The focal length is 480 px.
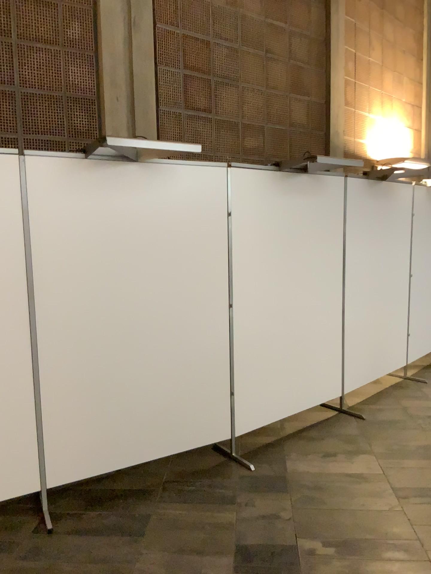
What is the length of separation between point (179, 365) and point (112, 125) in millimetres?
1522

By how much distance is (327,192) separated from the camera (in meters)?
3.72

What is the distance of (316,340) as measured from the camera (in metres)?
3.77

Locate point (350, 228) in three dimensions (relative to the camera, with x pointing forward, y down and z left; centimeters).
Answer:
(393, -46, -109)

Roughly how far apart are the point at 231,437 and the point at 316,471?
0.60 m

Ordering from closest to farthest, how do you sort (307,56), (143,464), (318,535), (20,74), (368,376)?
(318,535) < (20,74) < (143,464) < (307,56) < (368,376)

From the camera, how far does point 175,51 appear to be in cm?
313

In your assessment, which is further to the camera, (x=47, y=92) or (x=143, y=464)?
(x=143, y=464)

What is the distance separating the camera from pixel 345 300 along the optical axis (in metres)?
3.97

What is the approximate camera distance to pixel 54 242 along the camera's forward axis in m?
2.55

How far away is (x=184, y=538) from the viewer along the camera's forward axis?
7.87 ft

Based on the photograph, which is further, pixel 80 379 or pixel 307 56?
pixel 307 56

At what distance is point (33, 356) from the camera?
8.23ft

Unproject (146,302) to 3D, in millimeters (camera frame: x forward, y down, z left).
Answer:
(2857, 103, 419)

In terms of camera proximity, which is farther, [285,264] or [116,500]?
[285,264]

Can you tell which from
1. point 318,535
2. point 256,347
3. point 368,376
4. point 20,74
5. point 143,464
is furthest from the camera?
point 368,376

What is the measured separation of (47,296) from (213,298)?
103cm

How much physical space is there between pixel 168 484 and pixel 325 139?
9.81 ft

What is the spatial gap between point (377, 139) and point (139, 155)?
2747mm

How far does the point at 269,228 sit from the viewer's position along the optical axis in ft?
10.9

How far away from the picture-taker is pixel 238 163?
323cm

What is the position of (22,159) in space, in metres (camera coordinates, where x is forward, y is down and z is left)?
(2.44, -0.64, 0.99)

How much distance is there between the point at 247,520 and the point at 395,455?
1.24m
